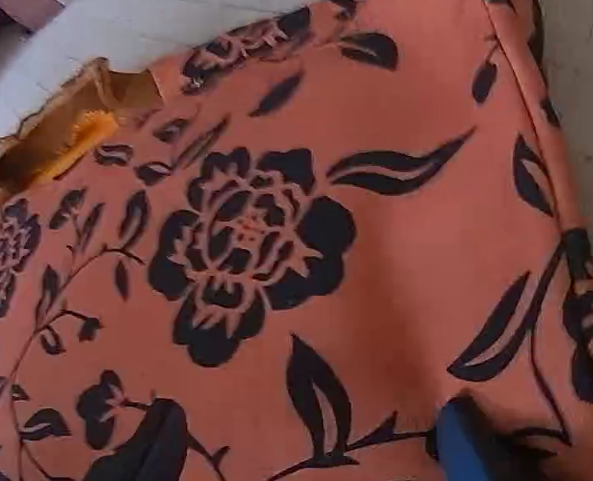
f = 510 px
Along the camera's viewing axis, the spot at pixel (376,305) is 11.9 cm out.
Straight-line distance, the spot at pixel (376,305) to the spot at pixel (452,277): 1.9 cm.
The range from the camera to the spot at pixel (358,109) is 14.3 cm.
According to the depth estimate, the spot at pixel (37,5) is 52.3 cm from the camera.
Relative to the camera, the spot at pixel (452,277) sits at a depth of 11.1 cm.
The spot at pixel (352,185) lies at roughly 13.3 cm from the camera.
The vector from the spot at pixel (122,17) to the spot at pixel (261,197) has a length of 30.0 cm.
